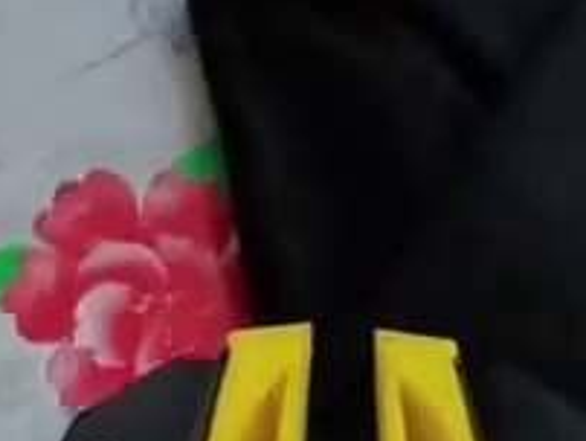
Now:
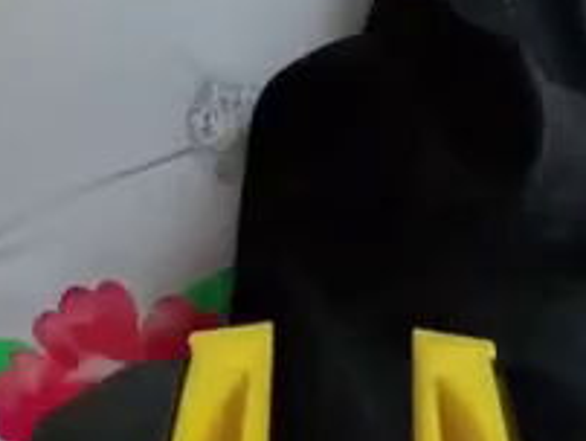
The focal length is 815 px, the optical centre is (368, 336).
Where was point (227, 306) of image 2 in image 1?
[222, 166]
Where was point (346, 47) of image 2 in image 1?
out of view
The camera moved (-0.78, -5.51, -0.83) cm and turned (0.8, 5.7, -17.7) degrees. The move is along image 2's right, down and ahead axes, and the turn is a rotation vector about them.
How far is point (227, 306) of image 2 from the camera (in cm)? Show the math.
Match in image 1: (222, 166)
Lens distortion: small
Without the rotation = (222, 166) rotated by (-0.8, -5.7, 17.7) degrees = (197, 125)
Shift in y = 125 - 306 = -181 px
Pixels from centre = 125 - 336 = -211 px
Depth = (focal length × move down - pixels from centre × move ahead) / shift = (815 × (-5.51) - (-211) × (-0.83)) / (-181) = (-4490.65 - 175.13) / (-181) = -4665.78 / (-181) = 25.8 cm
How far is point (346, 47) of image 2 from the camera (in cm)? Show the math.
Match in image 1: out of view, so can't triangulate
Estimated depth ≈ 24.6 cm
